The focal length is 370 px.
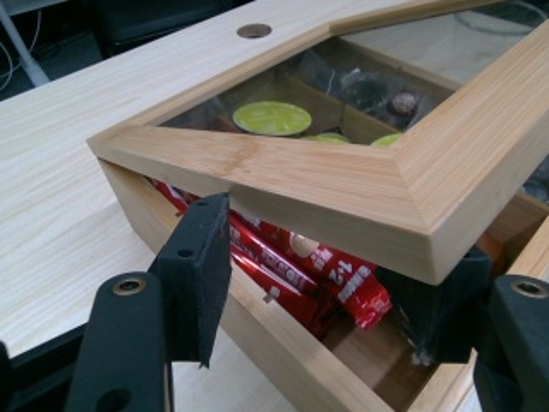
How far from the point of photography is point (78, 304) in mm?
248

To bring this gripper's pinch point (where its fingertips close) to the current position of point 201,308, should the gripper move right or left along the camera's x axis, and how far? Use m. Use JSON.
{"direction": "left", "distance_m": 0.025}

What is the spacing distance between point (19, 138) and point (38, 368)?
0.398 meters

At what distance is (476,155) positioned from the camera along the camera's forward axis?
79 millimetres

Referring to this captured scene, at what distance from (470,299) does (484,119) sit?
45 millimetres

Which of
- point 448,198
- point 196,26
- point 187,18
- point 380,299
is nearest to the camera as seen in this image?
point 448,198

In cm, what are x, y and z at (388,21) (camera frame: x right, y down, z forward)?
(8.4, -13.7, 27.3)

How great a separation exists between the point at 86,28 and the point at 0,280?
2.330 meters

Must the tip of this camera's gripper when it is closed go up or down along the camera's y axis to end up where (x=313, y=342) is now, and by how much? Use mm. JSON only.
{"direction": "down", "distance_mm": 48}

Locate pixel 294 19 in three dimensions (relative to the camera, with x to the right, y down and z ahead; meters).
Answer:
(0.029, -0.273, 0.541)

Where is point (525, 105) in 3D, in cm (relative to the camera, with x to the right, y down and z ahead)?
(6.2, -2.5, 9.0)

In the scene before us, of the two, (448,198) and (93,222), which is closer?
(448,198)

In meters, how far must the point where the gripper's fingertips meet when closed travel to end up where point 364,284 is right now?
0.065

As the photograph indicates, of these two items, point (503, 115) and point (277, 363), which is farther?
point (277, 363)

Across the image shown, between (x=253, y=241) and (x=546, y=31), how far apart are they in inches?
5.81

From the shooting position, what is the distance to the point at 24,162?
1.146 feet

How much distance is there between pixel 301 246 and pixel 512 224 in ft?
0.409

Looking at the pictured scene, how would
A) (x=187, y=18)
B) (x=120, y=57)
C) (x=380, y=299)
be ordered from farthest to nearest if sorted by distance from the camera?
1. (x=187, y=18)
2. (x=120, y=57)
3. (x=380, y=299)

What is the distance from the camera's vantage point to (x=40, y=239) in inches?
11.27

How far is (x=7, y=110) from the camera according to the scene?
412mm

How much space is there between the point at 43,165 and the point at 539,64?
378 millimetres

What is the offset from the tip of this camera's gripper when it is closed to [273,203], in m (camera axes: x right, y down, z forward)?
(-0.011, -0.007, -0.017)

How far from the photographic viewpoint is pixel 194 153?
155mm

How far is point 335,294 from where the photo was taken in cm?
16.8

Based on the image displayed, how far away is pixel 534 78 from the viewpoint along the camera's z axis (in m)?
0.100

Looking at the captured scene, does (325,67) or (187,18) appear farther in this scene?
(187,18)

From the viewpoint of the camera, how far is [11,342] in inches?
9.14
